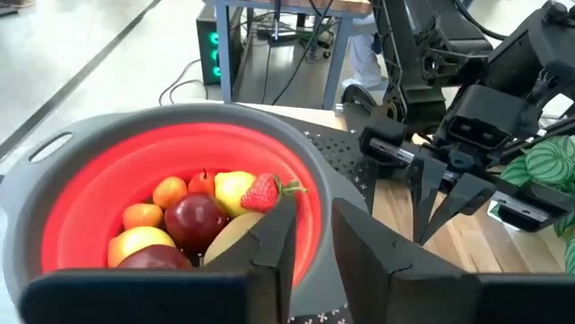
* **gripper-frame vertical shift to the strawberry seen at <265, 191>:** 4.0 centimeters down
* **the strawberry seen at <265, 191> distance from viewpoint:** 22.3 centimeters
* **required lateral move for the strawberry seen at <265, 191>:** Left
